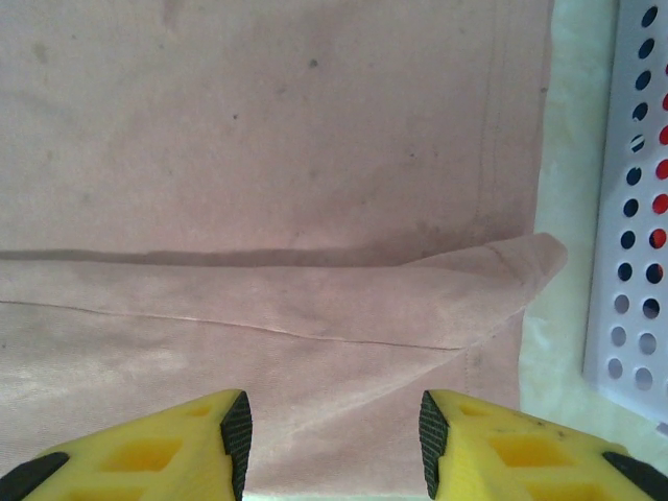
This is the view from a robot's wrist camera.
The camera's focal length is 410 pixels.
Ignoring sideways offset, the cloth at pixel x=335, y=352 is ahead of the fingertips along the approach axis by 8.2 cm.
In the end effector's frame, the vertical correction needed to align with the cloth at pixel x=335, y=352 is 5.0 cm down.
